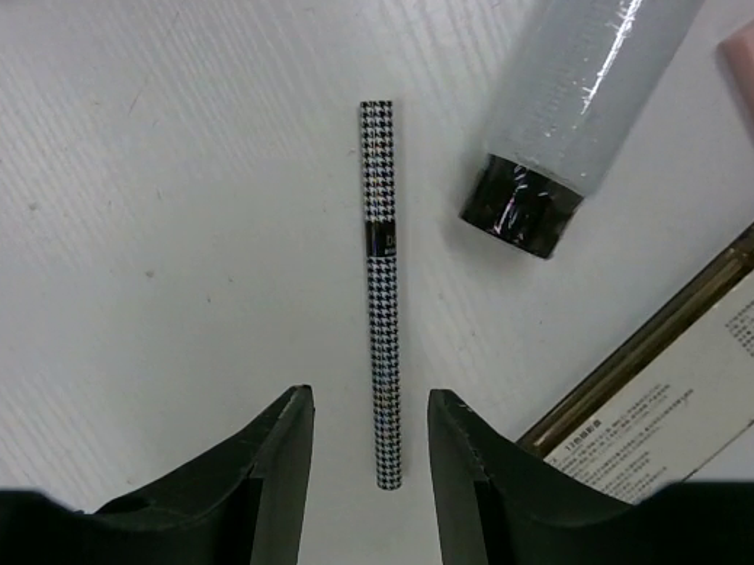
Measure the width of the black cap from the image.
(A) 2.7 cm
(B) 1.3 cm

A

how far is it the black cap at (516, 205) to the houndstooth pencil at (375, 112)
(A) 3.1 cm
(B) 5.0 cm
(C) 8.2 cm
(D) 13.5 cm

B

